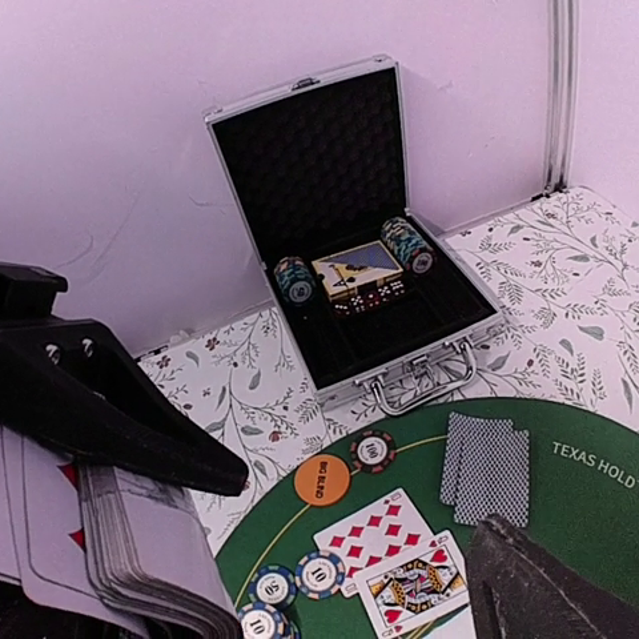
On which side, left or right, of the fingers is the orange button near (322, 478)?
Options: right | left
right

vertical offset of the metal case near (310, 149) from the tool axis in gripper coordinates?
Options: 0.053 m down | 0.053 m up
0.053 m up

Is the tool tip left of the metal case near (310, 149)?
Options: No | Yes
Yes

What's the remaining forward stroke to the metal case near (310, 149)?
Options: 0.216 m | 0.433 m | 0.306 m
0.433 m

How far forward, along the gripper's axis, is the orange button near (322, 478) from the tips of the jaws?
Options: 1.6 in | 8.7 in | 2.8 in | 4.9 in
8.7 in

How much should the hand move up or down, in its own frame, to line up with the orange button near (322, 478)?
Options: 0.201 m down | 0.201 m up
0.201 m down

